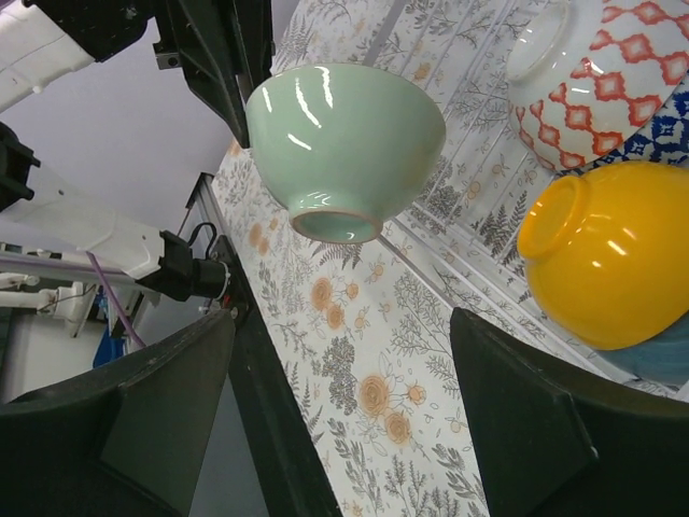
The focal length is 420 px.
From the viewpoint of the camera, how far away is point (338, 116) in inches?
7.96

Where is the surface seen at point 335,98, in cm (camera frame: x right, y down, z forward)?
(-0.5, -7.9, 20.2)

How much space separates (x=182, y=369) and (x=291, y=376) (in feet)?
1.473

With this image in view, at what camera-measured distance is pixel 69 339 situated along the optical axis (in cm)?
269.8

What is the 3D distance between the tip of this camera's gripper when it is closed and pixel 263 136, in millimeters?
122

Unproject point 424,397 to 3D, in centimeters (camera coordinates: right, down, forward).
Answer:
(7.1, 12.0, 37.6)

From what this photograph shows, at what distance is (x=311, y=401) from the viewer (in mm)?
494

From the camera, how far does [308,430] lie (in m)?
0.489

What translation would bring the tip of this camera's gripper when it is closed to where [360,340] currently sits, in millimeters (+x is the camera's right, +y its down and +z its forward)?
(18, 64, 303)

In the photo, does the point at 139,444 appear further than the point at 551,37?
No

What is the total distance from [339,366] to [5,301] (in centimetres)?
148.2

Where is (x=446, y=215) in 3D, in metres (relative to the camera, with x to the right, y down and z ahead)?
(0.095, -0.044, 0.397)

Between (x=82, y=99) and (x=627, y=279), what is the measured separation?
85.0 centimetres

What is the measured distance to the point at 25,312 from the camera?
2655 mm

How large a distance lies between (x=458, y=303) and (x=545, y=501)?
296 mm

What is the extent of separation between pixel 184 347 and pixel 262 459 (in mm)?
505

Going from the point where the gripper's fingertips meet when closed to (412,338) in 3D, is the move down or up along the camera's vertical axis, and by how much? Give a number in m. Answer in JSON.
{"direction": "down", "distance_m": 0.052}

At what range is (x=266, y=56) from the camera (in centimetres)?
28.4

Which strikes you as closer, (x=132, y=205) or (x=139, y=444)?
(x=139, y=444)

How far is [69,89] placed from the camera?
0.715m

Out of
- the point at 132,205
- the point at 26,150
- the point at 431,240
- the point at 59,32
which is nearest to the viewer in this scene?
the point at 59,32

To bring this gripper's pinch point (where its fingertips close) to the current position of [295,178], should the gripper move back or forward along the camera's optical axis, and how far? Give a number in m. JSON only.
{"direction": "forward", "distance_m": 0.070}

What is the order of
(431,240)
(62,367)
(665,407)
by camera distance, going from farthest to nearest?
1. (62,367)
2. (431,240)
3. (665,407)

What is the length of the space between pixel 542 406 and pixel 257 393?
55.3 cm

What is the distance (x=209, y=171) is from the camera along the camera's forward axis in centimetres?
91.3

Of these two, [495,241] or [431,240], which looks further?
[431,240]

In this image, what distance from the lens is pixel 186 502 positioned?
0.107 metres
